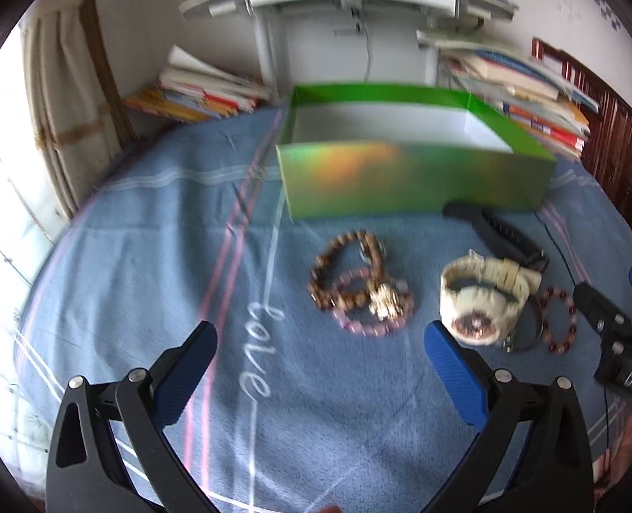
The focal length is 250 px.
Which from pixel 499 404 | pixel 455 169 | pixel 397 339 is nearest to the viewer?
pixel 499 404

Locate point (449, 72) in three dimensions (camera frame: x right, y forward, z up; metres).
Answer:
(0.225, 0.297, 0.311)

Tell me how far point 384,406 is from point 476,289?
84 millimetres

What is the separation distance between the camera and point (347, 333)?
0.509ft

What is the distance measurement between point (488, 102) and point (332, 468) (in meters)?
0.484

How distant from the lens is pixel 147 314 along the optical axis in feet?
0.563

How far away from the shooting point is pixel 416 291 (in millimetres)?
169

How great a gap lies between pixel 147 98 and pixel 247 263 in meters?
0.474

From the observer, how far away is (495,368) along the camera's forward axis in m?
0.124

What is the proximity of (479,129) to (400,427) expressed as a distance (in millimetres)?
383

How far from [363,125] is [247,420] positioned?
1.220 ft

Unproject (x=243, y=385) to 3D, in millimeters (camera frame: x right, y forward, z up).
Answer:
(-45, 136, -79)

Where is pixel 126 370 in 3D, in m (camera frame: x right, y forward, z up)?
(-0.146, 0.140, -0.089)

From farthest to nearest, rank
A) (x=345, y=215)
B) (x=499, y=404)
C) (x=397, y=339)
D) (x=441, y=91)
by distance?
(x=441, y=91), (x=345, y=215), (x=397, y=339), (x=499, y=404)

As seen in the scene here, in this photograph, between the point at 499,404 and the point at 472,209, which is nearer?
the point at 499,404

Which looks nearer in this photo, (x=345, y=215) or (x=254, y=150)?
(x=345, y=215)

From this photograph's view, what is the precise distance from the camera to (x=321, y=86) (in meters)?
0.284

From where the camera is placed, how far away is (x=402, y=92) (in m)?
0.286

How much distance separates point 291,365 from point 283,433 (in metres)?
0.044

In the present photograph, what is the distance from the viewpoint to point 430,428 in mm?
109

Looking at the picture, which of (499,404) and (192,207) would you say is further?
(192,207)

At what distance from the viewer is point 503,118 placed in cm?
21.9

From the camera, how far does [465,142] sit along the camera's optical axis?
0.299 meters
